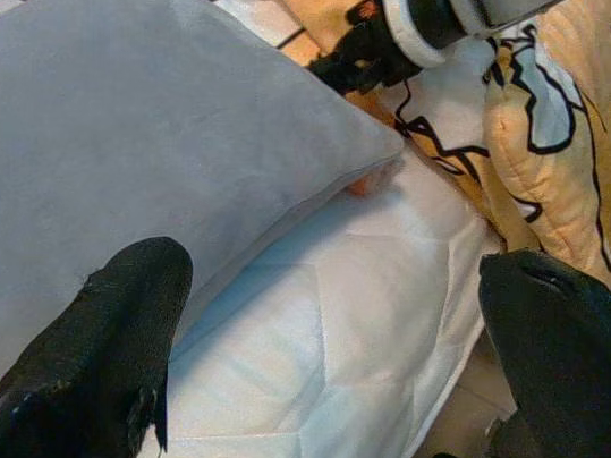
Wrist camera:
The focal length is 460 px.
Input: Find the depth of the spot at pixel column 499, row 194. No need to be exact. Use a full sentence.
Output: The spot at pixel column 499, row 194 lies at roughly 354 mm from the camera.
Input: Can you tell me which is farther away, the spot at pixel column 170, row 169 or the spot at pixel column 218, row 60? Use a full sentence.
Output: From the camera's viewpoint, the farther of the spot at pixel column 170, row 169 and the spot at pixel column 218, row 60 is the spot at pixel column 218, row 60.
Input: Which is closer to the camera if you compare the spot at pixel column 92, row 183 and the spot at pixel column 552, row 235? Use a full sentence.
Output: Checking the spot at pixel column 92, row 183 against the spot at pixel column 552, row 235, the one with less depth is the spot at pixel column 92, row 183.
Input: Give the depth of the spot at pixel column 221, row 123 relative to the camera. No need to be exact. Use a full sentence.
Output: Looking through the camera, the spot at pixel column 221, row 123 is about 237 mm away.
